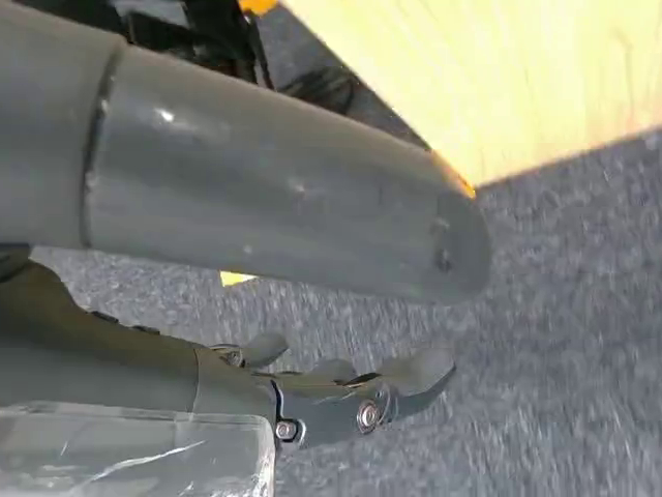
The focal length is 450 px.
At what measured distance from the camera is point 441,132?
0.468m

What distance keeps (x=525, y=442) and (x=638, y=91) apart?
0.460m

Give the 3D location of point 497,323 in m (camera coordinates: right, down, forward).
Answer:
(0.239, 0.108, 0.641)

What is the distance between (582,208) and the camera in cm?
60.0

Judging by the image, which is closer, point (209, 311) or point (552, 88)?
point (552, 88)

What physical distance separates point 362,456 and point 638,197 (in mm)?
554

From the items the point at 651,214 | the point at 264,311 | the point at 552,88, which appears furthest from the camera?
the point at 264,311

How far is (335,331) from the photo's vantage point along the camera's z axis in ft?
2.520

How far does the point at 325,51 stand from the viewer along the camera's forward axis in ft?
2.763

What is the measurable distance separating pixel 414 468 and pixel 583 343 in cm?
31.3

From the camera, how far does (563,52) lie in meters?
0.366

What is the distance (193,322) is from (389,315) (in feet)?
1.423

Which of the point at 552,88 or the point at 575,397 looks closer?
the point at 552,88

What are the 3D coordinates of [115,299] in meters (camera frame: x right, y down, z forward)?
(-0.510, 0.121, 1.057)

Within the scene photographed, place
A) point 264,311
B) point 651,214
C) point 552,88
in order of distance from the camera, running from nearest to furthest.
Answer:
1. point 552,88
2. point 651,214
3. point 264,311

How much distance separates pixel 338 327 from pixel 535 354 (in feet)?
1.016

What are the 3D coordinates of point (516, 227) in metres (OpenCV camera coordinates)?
(0.266, -0.030, 0.639)

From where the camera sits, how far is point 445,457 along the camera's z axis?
661 millimetres

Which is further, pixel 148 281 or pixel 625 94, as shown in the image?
pixel 148 281

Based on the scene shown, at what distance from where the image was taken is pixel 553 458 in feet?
1.945

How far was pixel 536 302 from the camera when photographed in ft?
2.029

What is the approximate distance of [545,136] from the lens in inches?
20.89

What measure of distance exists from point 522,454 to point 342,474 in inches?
11.46
